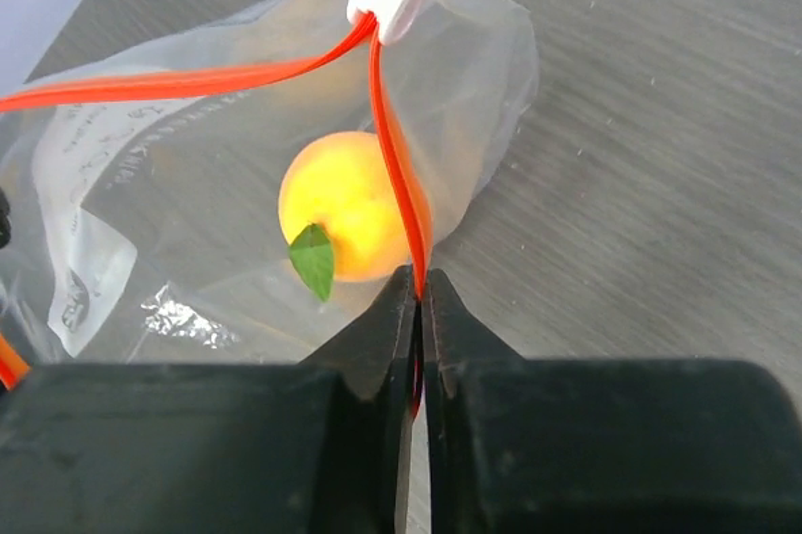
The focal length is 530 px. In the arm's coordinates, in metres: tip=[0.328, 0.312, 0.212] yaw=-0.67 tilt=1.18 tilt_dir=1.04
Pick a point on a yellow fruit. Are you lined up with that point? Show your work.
Yellow fruit: at (335, 189)
Going straight down, the gripper lands at: (524, 326)
Error right in the image ~ -0.070 m
Error up in the image ~ 0.059 m
Image right, in the arm's axes = (cos(yaw), sin(yaw)) = (cos(-0.67), sin(-0.67)) = (0.784, -0.621)
Image up, in the arm's axes = (-sin(yaw), cos(yaw)) = (0.621, 0.784)
Move = error right * image right + error up * image up = -0.070 * (0.784, -0.621) + 0.059 * (0.621, 0.784) = (-0.018, 0.090) m
Target = tip + move = (0.328, 0.312) + (-0.018, 0.090) = (0.310, 0.402) m
Distance to move = sqrt((-0.018)**2 + 0.090**2) = 0.092 m
Lined up (within 0.02 m)? 0.092 >= 0.02, so no
